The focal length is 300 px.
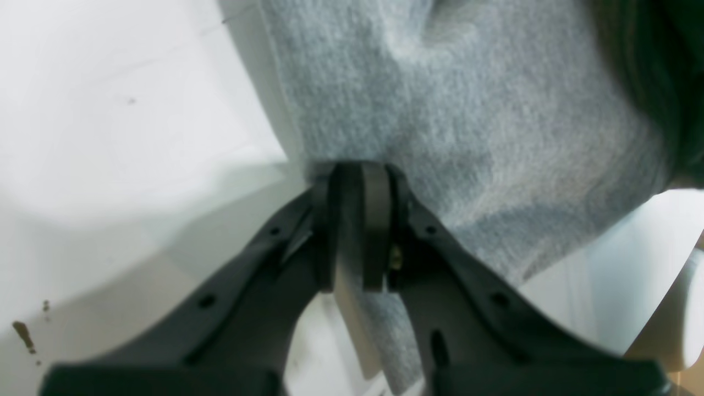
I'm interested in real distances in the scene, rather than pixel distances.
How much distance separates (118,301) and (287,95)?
0.274ft

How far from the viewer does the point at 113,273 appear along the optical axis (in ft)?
0.296

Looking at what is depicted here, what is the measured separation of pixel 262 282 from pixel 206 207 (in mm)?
45

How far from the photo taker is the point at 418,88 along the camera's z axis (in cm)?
10.9

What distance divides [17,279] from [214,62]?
0.085m

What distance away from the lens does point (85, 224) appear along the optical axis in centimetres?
8.8

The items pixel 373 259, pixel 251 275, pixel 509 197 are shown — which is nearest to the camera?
pixel 251 275

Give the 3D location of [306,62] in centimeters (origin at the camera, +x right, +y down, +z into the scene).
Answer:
(-1.7, -4.5, 9.7)

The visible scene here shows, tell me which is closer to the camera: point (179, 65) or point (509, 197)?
point (179, 65)

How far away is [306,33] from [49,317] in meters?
0.114

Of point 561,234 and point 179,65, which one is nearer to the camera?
point 179,65

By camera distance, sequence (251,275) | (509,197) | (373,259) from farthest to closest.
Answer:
(509,197), (373,259), (251,275)

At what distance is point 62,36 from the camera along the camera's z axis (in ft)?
0.270

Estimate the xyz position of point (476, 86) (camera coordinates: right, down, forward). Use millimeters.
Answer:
(48, -46, 121)

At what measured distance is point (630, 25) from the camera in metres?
0.163

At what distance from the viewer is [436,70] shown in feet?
0.368

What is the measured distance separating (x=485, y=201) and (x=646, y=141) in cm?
13.4

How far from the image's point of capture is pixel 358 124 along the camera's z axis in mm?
106

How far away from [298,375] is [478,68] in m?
0.140

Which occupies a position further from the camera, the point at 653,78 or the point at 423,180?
the point at 653,78

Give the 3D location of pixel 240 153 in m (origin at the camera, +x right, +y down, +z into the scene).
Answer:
(-0.041, -0.016, 0.104)

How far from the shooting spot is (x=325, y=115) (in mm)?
101

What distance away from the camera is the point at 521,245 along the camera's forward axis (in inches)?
5.49
